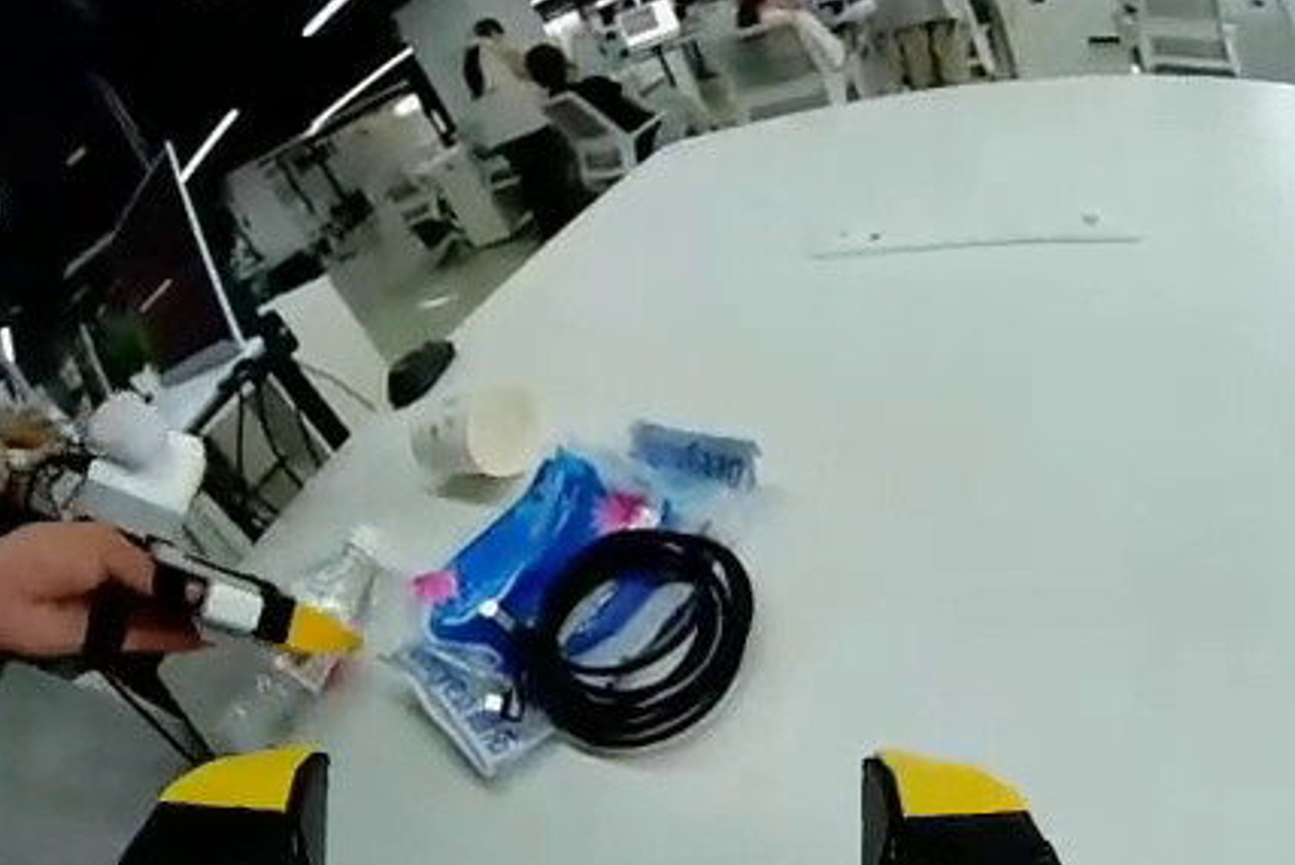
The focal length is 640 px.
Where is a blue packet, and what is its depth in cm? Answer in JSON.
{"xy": [517, 553], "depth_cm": 34.0}
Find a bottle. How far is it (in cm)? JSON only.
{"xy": [347, 581], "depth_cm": 38.0}
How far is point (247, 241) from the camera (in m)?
4.233
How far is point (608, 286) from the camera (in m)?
0.666
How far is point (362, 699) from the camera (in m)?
0.350
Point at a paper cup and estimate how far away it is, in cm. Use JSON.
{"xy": [474, 435], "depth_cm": 44.1}
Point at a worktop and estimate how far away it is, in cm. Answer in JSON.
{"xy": [1093, 456], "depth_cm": 24.0}
